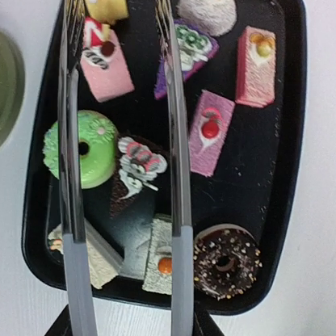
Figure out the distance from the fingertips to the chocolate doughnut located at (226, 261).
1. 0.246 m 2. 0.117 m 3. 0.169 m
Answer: 3. 0.169 m
